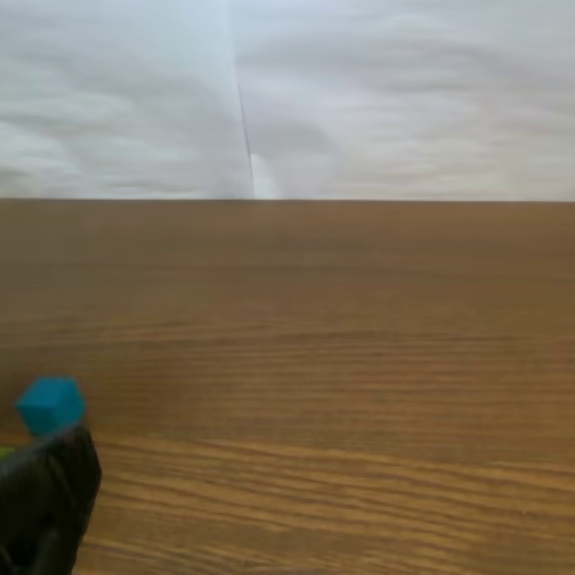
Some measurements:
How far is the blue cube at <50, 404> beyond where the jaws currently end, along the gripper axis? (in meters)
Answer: 0.180
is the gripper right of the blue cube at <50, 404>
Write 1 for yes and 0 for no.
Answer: 1
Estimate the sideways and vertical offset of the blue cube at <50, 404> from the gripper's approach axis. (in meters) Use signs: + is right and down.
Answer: (-0.190, 0.145)
